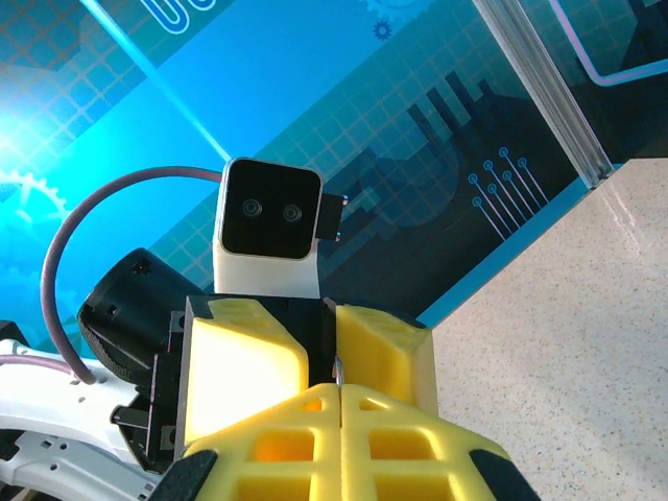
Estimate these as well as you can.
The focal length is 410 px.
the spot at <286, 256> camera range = 0.19 metres
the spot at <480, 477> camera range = 0.06 metres
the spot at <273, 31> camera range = 0.64 metres
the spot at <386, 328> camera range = 0.14 metres
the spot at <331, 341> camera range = 0.17 metres
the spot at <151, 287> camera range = 0.23 metres
